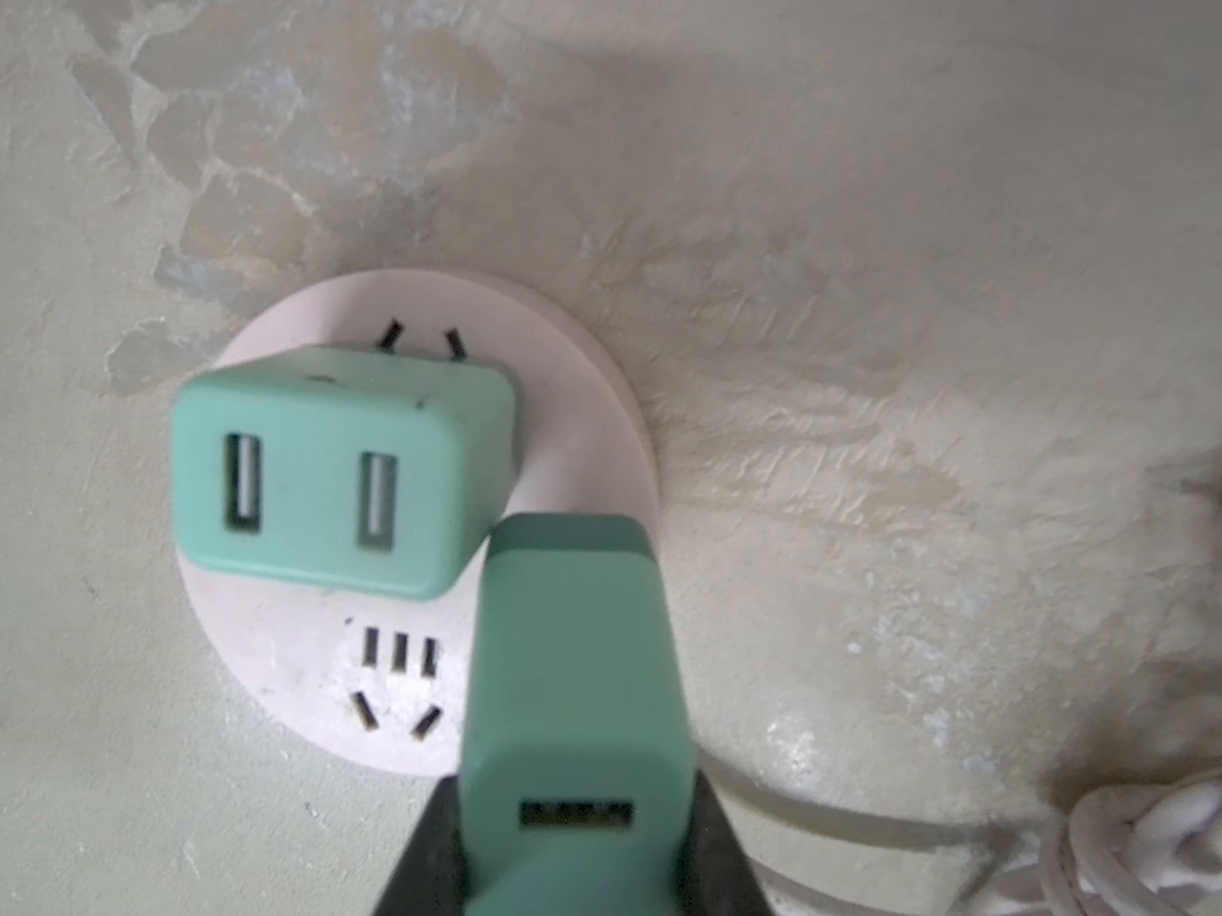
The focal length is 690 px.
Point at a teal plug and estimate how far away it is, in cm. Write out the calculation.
Location: (574, 731)
Edge pixels: (463, 750), (694, 750)
Apparent size = 694 - 463 = 231 px
True size ≈ 2.6 cm
Distance = focal length · true size / apparent size = 690 · 2.6 / 231 = 7.8 cm
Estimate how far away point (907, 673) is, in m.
0.17
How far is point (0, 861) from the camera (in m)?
0.20
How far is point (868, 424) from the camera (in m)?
0.15
